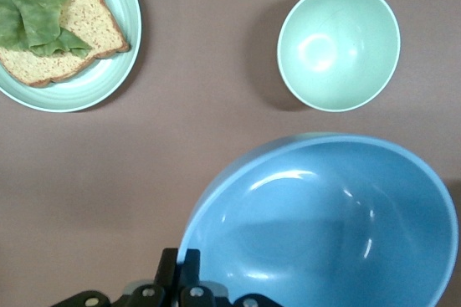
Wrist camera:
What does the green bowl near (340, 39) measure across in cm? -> 13.4 centimetres, roughly.
